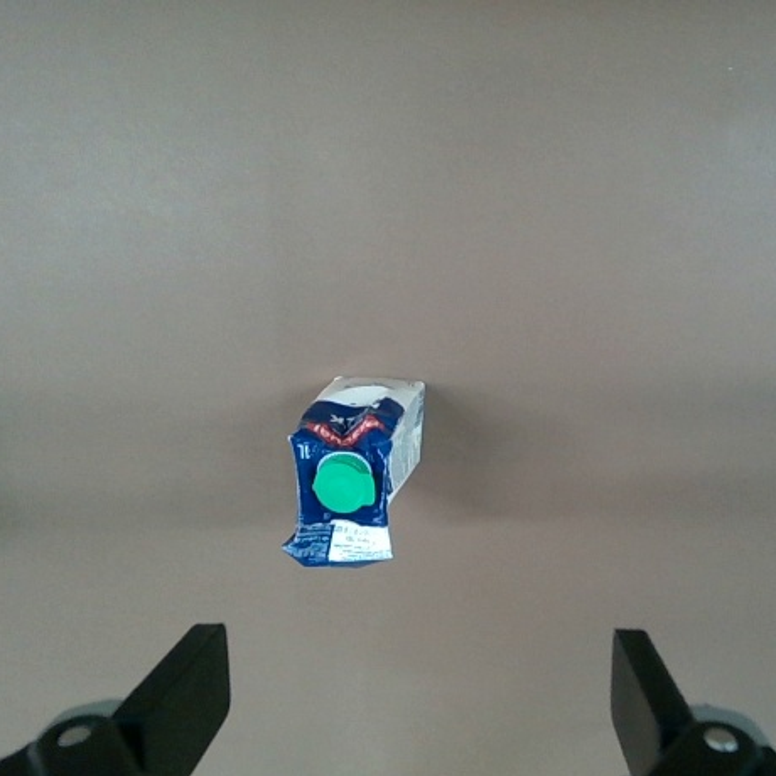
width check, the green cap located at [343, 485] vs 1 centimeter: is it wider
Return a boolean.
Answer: True
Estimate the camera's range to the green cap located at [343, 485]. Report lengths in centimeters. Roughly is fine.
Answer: Approximately 36 centimeters.
